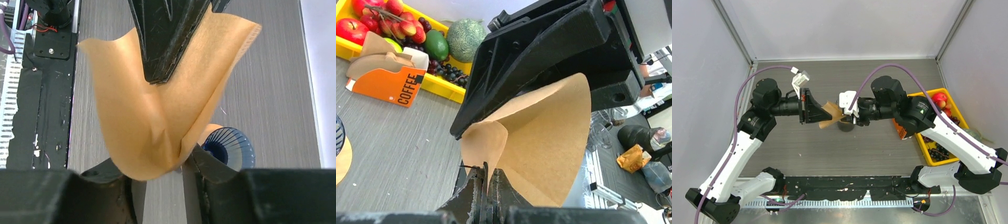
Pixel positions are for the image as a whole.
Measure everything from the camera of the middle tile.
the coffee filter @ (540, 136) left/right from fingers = Right 3.5 centimeters.
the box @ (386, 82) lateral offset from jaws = Left 22.4 centimeters.
